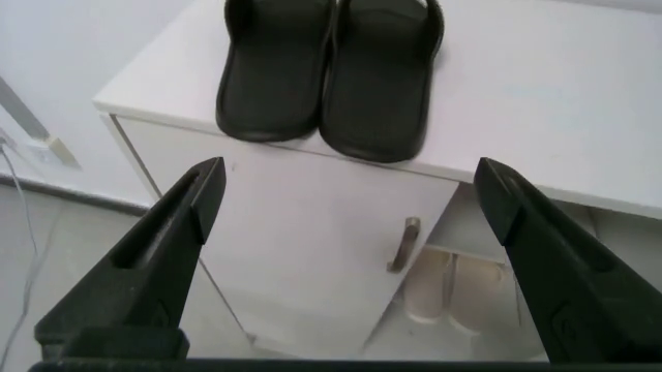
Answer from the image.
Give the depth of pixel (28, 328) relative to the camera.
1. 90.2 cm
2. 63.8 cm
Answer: 1
